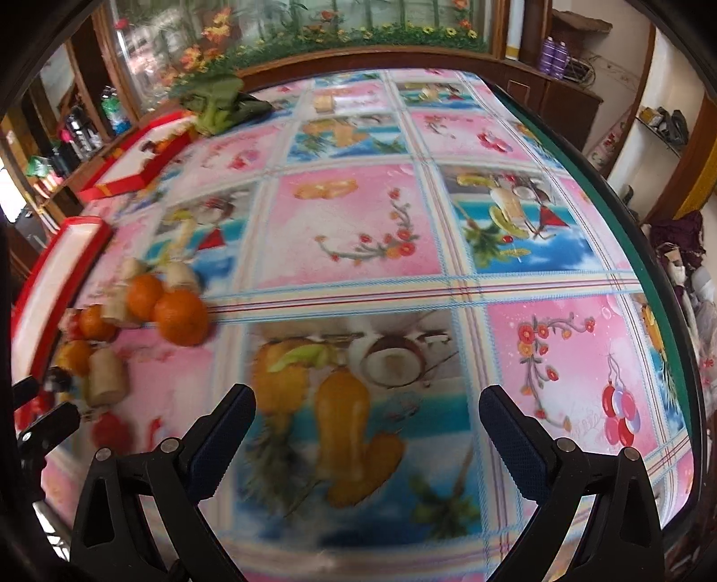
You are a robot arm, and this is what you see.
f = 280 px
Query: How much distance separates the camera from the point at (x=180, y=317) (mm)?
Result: 132
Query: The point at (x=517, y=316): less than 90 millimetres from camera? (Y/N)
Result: N
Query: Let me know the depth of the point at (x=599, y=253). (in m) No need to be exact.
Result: 0.17
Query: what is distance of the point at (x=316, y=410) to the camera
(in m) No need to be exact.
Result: 0.13
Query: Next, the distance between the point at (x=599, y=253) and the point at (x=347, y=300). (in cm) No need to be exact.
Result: 21
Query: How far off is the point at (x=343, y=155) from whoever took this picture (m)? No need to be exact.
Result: 0.24
